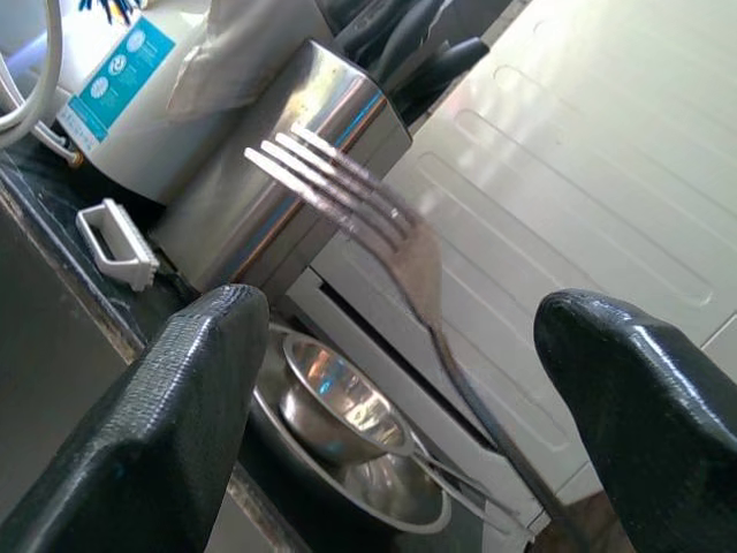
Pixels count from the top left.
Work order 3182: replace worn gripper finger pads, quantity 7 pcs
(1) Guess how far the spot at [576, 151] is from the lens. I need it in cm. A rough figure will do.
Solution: 62 centimeters.
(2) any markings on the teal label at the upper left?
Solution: Yes, it has a few white round icons with small white text beside them.
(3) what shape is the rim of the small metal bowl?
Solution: Round
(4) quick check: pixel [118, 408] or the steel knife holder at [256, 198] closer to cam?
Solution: Pixel [118, 408].
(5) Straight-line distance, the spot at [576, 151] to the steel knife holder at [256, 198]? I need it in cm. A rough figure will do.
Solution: 46 centimeters.
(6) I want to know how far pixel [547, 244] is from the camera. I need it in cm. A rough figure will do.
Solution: 61 centimeters.
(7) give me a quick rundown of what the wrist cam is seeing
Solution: A metal fork sits in the middle of the view, between two black gripper fingers. Behind it there's a cluttered dark counter with a shiny metal container, nested steel bowls and a white item with a teal label. A white panel with grooved outlines fills much of the right side.
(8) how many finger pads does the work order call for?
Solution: 7 pcs
